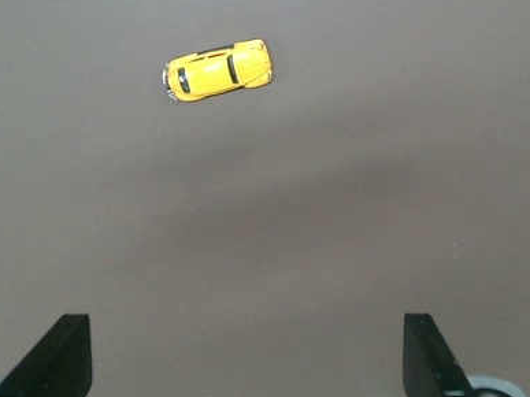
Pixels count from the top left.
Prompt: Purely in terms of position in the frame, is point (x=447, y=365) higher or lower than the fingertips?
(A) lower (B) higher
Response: (A) lower

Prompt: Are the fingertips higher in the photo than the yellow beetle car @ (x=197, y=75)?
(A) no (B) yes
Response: (A) no

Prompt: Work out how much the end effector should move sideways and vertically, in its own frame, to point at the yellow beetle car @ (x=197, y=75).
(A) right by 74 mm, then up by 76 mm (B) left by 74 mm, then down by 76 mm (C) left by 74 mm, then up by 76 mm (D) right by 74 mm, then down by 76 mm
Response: (C) left by 74 mm, then up by 76 mm

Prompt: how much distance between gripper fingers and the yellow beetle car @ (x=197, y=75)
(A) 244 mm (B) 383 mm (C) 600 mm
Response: (B) 383 mm

